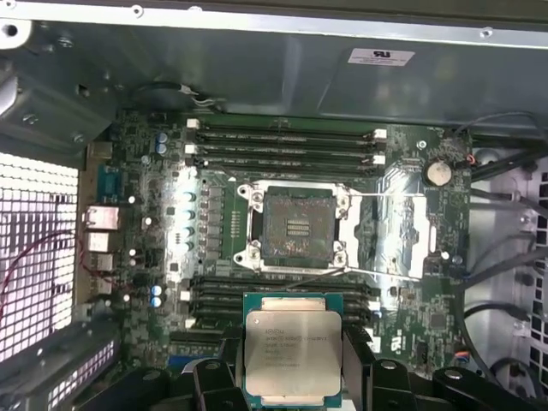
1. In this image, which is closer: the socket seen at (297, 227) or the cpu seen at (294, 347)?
the cpu
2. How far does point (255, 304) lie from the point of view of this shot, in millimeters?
149 mm
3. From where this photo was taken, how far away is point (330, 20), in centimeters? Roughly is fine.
13 cm
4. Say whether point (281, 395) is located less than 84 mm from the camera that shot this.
no
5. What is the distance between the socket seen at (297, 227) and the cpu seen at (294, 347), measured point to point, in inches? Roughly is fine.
6 in
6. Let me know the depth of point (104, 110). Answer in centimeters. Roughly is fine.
22 cm
